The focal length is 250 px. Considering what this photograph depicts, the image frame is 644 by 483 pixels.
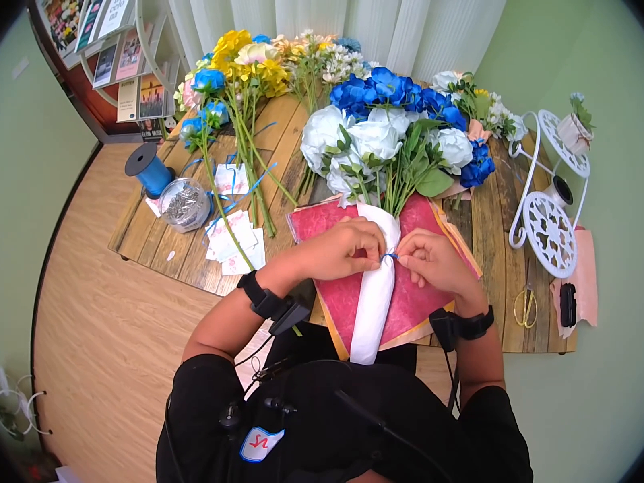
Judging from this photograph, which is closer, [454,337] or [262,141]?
[454,337]

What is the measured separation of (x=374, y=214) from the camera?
37.1 centimetres

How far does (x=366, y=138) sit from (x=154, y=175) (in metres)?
0.437

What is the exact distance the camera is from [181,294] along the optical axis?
3.574 feet

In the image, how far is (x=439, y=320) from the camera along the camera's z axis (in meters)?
0.321

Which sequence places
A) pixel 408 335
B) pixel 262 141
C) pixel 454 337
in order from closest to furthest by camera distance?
pixel 454 337 < pixel 408 335 < pixel 262 141

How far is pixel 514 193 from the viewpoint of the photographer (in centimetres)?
50.1

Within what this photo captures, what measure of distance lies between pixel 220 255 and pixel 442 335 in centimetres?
39.0

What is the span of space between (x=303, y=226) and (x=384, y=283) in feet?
0.548

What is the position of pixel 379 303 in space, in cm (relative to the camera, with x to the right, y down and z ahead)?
(8.6, 9.3, 35.3)

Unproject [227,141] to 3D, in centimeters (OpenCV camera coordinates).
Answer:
(-22.6, -23.7, 52.6)

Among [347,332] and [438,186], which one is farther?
[438,186]

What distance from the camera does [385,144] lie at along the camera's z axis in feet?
1.102

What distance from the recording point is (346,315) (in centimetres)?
38.0

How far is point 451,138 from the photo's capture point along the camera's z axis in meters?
0.370

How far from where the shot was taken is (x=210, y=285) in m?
0.397

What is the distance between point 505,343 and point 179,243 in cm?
67.1

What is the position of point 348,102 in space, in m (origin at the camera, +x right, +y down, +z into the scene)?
(0.050, -0.262, 0.412)

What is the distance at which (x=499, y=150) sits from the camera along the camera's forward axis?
55.9 cm

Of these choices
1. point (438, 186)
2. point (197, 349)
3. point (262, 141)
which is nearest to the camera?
point (197, 349)

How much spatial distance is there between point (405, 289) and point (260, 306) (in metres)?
0.238

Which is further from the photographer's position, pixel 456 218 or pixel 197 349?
pixel 456 218

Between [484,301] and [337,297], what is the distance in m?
0.226
